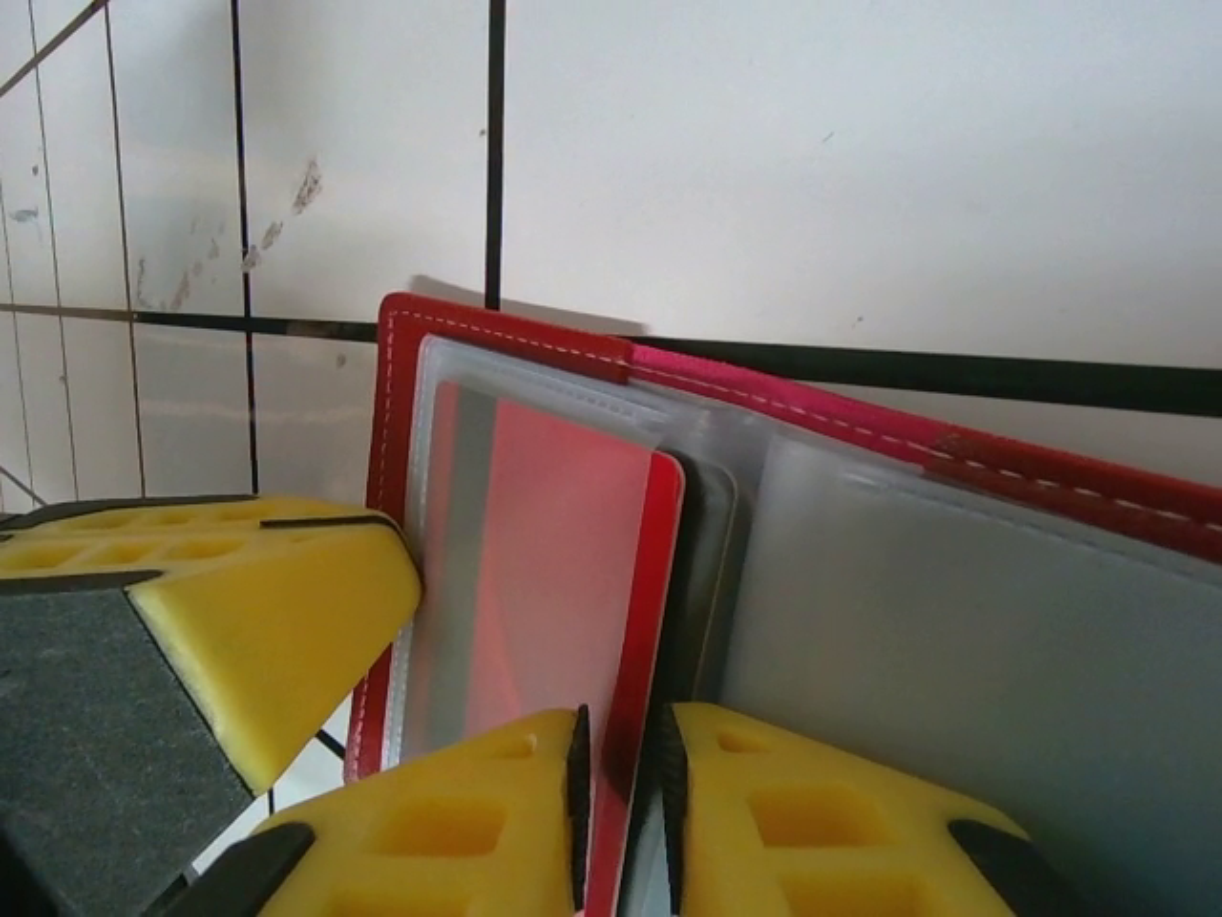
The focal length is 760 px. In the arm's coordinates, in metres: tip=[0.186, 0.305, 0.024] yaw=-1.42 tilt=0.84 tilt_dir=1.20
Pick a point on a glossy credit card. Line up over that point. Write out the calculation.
Glossy credit card: pixel (545, 574)
Going straight down, the gripper lands at: (650, 734)
Gap right in the image ≈ -0.022 m
Gap up in the image ≈ 0.017 m
Image right, in the arm's axes = (cos(yaw), sin(yaw)) = (cos(-1.42), sin(-1.42)) = (0.150, -0.989)
Image up, in the arm's axes = (-sin(yaw), cos(yaw)) = (0.989, 0.150)
Move = gap right · image right + gap up · image up = -0.022 · (0.150, -0.989) + 0.017 · (0.989, 0.150) = (0.014, 0.024) m
Target = tip + move = (0.186, 0.305) + (0.014, 0.024) = (0.200, 0.329) m
Length of the move = √(0.014² + 0.024²) = 0.028 m
Already lined up (within 0.02 m)? 0.028 ≥ 0.02, so no
